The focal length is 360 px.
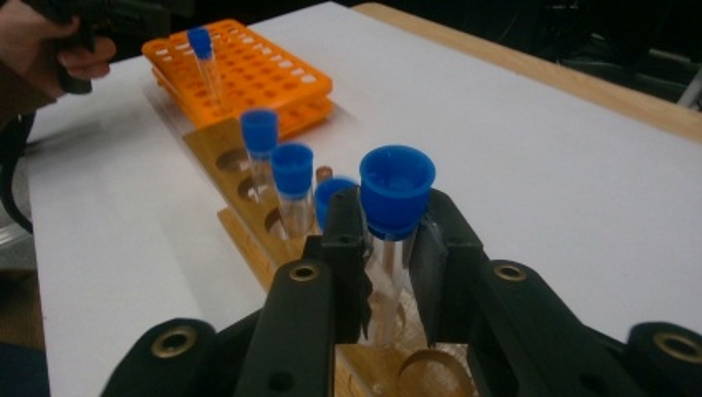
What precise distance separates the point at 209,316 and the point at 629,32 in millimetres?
1914

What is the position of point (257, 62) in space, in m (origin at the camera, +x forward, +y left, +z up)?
(0.383, 0.099, 0.145)

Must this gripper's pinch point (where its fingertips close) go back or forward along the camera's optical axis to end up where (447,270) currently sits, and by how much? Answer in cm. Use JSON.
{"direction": "back", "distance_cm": 3.9}

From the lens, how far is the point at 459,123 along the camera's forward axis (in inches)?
14.25

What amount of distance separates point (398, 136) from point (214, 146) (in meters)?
0.191

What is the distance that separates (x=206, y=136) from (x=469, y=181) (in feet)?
0.676

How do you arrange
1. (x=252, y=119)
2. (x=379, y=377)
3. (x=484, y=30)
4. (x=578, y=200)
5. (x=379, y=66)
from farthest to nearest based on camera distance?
(x=484, y=30) → (x=379, y=66) → (x=578, y=200) → (x=252, y=119) → (x=379, y=377)

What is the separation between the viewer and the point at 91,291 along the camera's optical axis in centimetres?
24.3

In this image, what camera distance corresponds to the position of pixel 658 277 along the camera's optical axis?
228 millimetres

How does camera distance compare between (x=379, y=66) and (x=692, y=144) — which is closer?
(x=692, y=144)

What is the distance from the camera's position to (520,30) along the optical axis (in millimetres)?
1463

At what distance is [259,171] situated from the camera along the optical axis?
16.7 cm

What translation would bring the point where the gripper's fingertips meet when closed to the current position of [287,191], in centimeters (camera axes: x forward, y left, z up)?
(2.6, 3.3, 0.9)

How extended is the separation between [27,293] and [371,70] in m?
0.412

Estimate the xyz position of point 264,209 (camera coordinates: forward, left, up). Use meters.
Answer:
(0.172, 0.041, -0.005)

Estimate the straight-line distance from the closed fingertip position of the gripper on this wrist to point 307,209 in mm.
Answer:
46

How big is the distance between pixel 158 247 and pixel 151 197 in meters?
0.061

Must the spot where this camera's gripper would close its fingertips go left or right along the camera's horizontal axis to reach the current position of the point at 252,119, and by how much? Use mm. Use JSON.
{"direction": "left", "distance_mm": 52}

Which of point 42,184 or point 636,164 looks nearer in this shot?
point 636,164

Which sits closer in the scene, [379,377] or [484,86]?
[379,377]

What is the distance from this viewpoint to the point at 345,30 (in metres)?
0.557

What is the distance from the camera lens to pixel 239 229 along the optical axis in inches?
10.06

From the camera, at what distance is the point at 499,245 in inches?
9.95

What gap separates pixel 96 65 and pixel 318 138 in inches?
8.44

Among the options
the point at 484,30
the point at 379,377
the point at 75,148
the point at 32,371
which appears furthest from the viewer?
the point at 484,30

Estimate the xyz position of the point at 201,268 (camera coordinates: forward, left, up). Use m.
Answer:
(0.252, 0.105, -0.050)

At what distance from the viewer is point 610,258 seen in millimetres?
239
